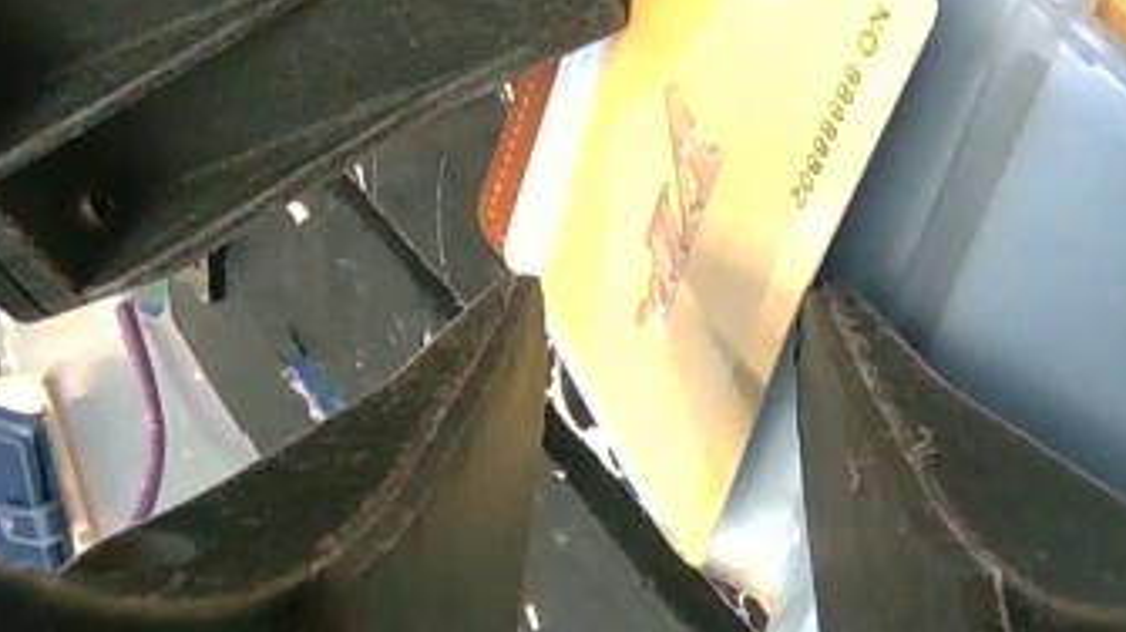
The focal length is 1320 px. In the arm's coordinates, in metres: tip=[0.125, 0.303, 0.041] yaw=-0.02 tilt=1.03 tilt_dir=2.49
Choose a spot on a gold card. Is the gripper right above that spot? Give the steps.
Gold card: at (751, 82)
Going straight down, the gripper lands at: (735, 290)
Error right in the image ≈ 0.000 m
Error up in the image ≈ 0.025 m
Image right, in the arm's axes = (cos(yaw), sin(yaw)) = (cos(-0.02), sin(-0.02)) = (1.000, -0.020)
Image up, in the arm's axes = (-sin(yaw), cos(yaw)) = (0.020, 1.000)
Move = error right · image right + error up · image up = 0.000 · (1.000, -0.020) + 0.025 · (0.020, 1.000) = (0.001, 0.025) m
Goal = tip + move = (0.125, 0.303) + (0.001, 0.025) = (0.126, 0.328) m
Distance to move = √(0.001² + 0.025²) = 0.025 m
Lined up (within 0.02 m)? 0.025 ≥ 0.02, so no
